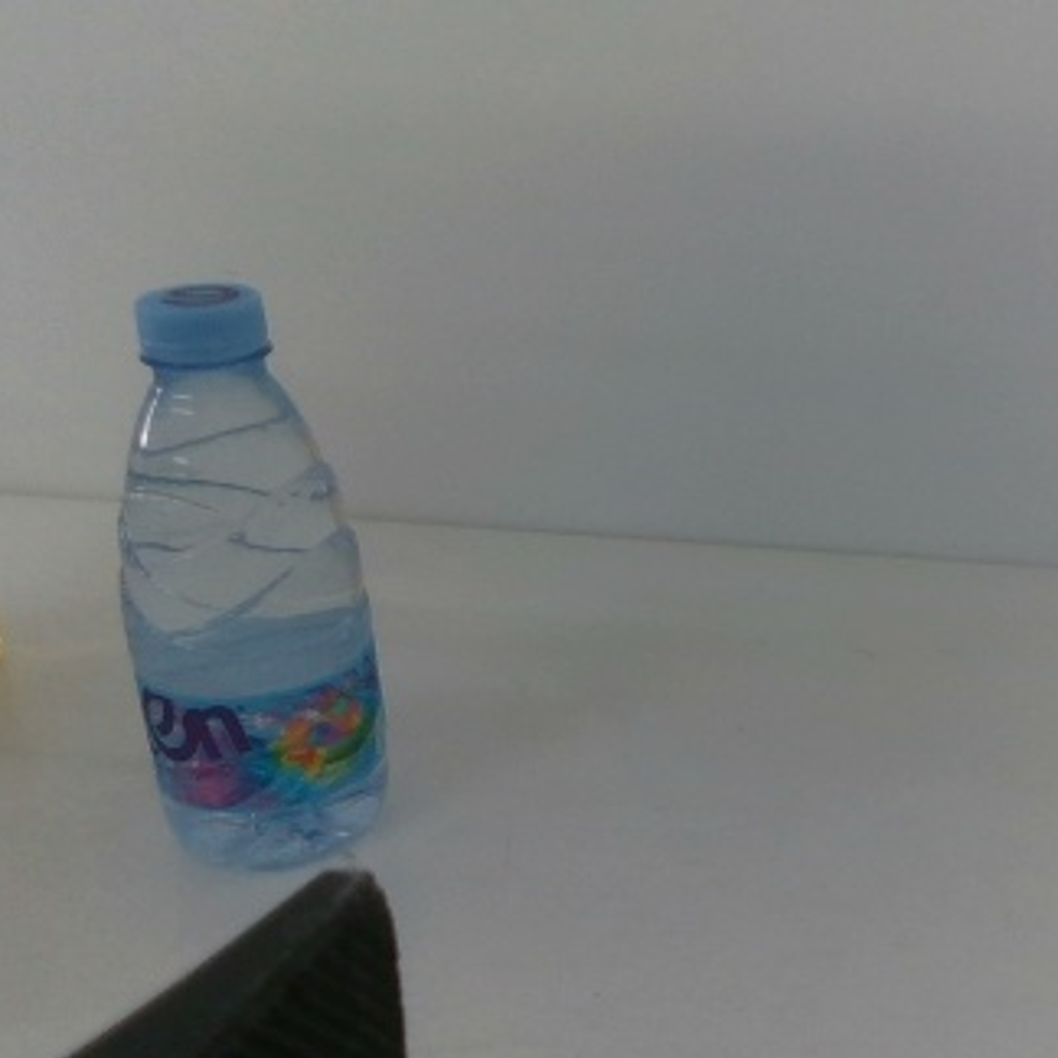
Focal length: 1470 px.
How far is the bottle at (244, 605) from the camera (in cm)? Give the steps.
True span: about 16.7 cm
Edge pixels: (184, 289), (294, 863)
Apparent span = sqrt((294 - 184)^2 + (863 - 289)^2) = 584 px
Depth = focal length * true span / apparent span = 1470 * 16.7 / 584 = 42.0 cm
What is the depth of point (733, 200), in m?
0.598
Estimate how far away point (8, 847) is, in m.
0.447
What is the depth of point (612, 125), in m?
0.591
